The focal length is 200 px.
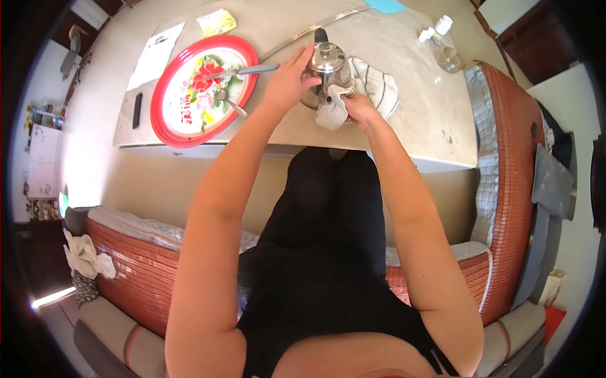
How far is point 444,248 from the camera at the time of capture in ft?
0.78

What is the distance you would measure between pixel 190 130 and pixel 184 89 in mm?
156

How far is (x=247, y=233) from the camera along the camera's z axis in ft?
2.35

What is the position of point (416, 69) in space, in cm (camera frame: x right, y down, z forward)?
(34.2, -38.2, 47.2)

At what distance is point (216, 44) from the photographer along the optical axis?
421 mm

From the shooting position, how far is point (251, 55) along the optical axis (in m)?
0.44

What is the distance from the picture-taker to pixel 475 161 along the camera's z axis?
0.46 m

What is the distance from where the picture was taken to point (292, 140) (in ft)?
1.68

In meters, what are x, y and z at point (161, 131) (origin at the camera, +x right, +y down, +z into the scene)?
(-0.441, -0.167, 0.437)

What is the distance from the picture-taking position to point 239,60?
0.47m

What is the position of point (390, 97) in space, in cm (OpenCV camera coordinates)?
(20.8, -23.3, 43.5)

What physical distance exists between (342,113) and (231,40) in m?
0.41

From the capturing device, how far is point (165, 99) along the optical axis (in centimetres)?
46.8

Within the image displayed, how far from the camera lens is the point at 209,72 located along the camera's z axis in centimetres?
46.4
